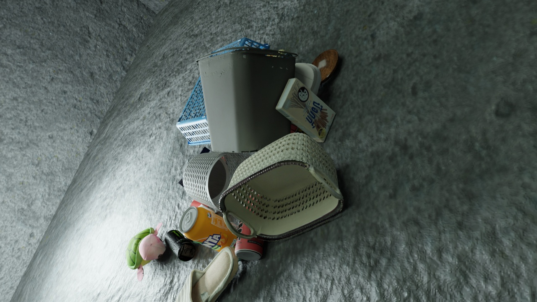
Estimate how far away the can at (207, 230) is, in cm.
93.7
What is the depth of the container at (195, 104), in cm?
125.2
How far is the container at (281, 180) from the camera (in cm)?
79.9
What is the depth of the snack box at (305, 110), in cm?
88.4
